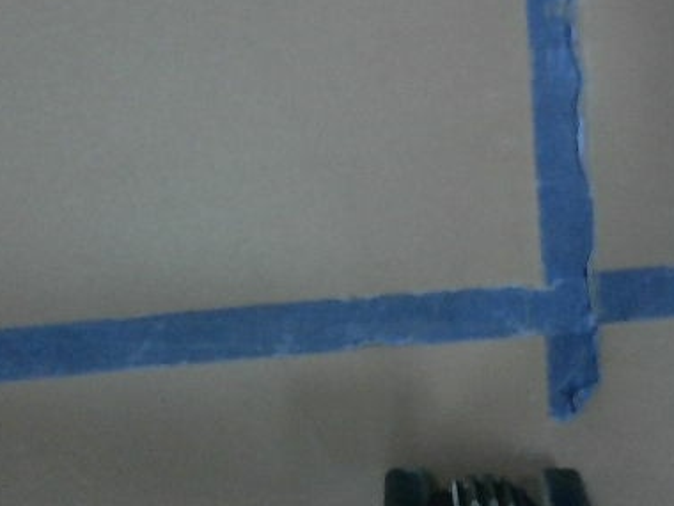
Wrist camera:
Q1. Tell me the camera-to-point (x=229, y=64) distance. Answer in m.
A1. 0.145

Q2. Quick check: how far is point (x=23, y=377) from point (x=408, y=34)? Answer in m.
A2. 0.094

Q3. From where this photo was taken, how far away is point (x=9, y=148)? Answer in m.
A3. 0.151

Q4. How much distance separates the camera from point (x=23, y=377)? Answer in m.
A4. 0.158

